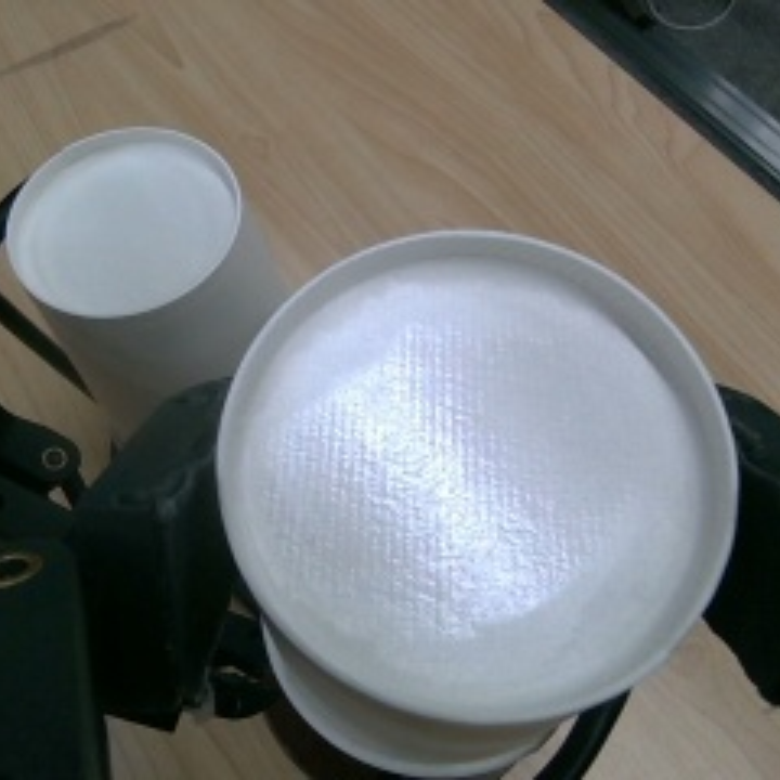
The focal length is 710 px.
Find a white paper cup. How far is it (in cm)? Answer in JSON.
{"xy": [141, 261], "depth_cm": 16.0}
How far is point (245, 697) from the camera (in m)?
0.161
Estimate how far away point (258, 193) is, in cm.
35.2
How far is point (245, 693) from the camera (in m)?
0.161
